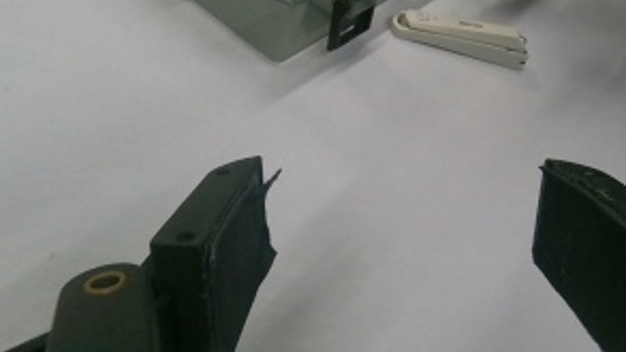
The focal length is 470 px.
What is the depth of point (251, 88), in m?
0.188
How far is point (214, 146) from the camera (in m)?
0.168
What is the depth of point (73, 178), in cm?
14.7
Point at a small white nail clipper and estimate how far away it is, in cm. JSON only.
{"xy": [458, 39], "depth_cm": 23.1}
